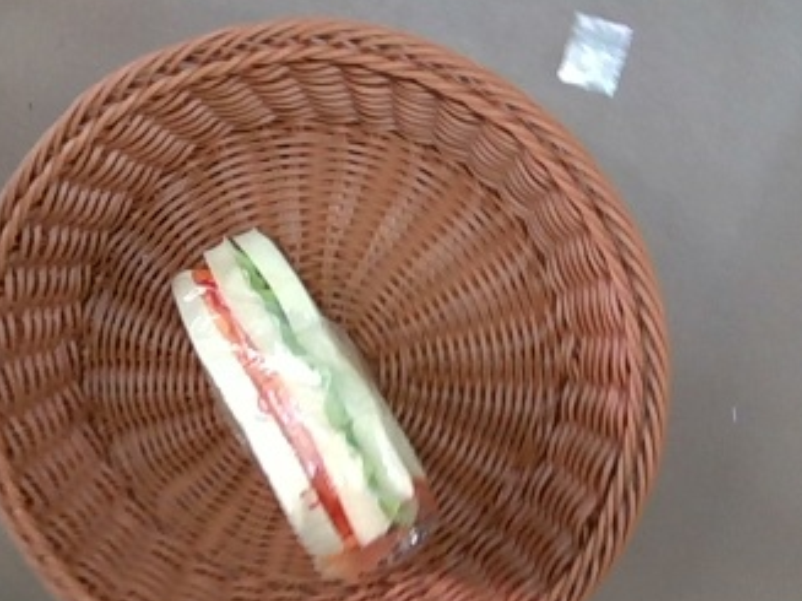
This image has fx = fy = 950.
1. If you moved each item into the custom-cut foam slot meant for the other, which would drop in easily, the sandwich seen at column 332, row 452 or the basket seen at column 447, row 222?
the sandwich
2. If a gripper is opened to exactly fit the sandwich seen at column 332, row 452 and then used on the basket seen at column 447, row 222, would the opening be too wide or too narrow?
too narrow
